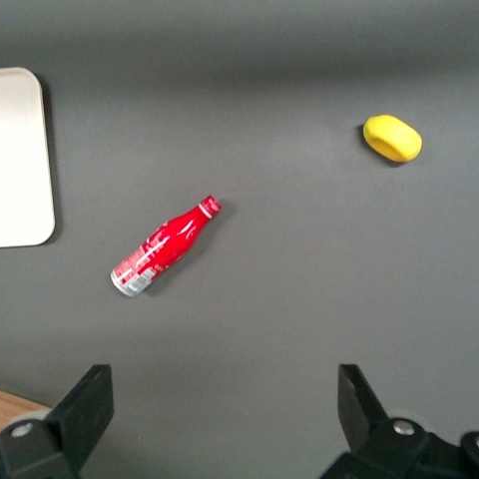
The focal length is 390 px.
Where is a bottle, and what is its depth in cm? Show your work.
Location: (171, 241)
Opposite edges: (118, 289), (216, 200)
Span in pixels = √((216 − 118)² + (289 − 200)²) = 132 px
Actual span ≈ 18.7 cm
Distance from the camera = focal length × actual span ÷ span in pixels = 390 × 18.7 ÷ 132 = 55.2 cm
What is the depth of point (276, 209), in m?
0.587
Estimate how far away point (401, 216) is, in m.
0.582
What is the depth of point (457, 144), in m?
0.574
